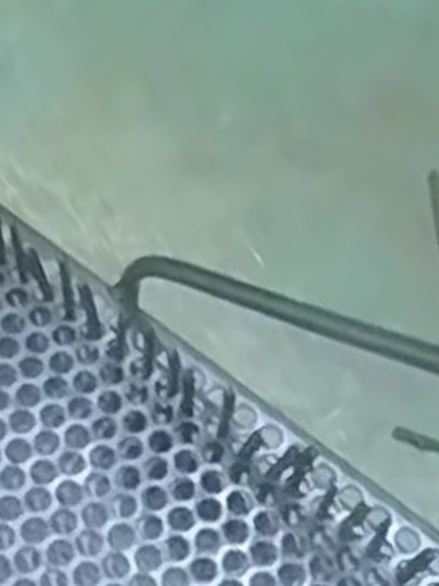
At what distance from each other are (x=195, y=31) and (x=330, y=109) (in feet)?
0.267

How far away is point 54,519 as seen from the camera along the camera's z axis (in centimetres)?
35.4

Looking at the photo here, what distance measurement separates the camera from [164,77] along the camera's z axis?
55.2cm

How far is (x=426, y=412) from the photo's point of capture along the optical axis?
1.568ft

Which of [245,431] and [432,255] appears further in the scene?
[432,255]

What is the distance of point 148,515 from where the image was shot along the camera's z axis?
0.358m

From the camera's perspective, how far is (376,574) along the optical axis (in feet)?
1.156

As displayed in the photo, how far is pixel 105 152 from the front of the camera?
1.743 feet

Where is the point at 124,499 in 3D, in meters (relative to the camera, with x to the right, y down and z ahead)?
(-0.033, 0.071, 0.360)

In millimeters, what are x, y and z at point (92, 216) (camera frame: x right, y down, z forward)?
(-62, -37, 517)

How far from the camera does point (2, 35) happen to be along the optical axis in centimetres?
56.3

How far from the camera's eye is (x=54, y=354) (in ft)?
1.261

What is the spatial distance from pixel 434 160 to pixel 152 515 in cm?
26.7

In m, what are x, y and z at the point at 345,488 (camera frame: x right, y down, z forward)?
(0.043, 0.068, 0.365)

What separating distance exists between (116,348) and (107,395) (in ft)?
0.058

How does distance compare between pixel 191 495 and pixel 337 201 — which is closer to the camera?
pixel 191 495

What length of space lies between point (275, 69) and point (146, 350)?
229 millimetres

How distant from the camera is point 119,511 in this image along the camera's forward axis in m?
0.357

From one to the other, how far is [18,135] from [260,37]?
0.453 ft
